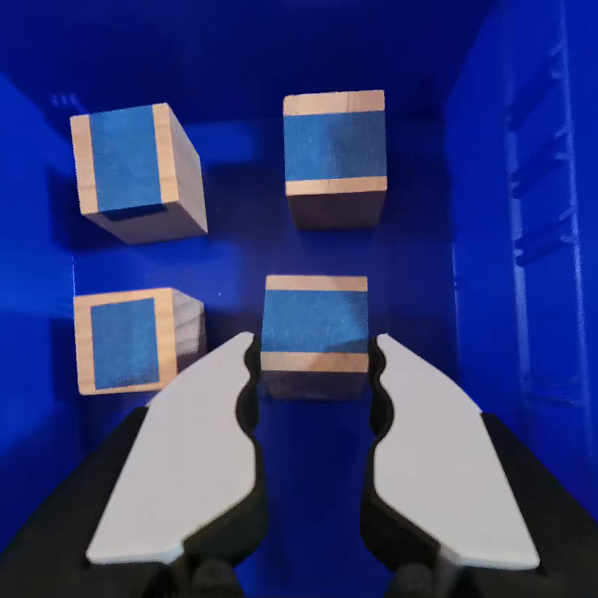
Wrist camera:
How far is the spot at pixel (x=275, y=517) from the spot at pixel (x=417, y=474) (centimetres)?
12.7 centimetres
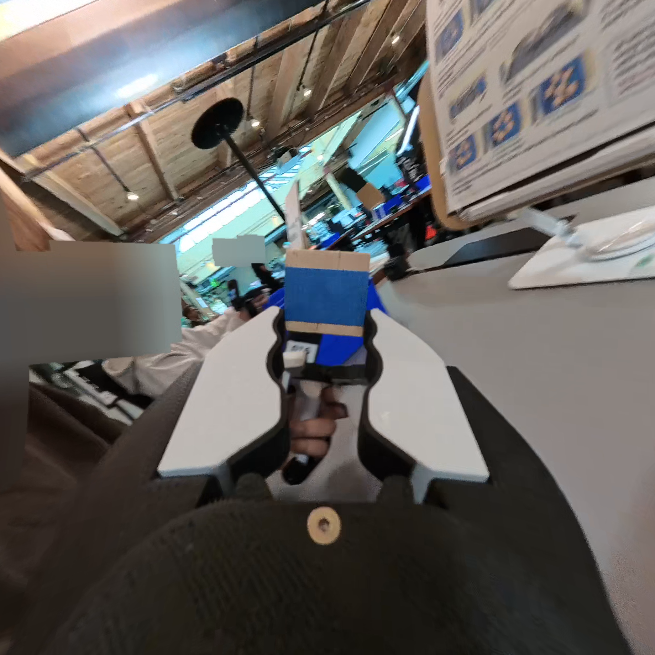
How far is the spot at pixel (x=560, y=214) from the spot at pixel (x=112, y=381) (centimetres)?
144.2 centimetres
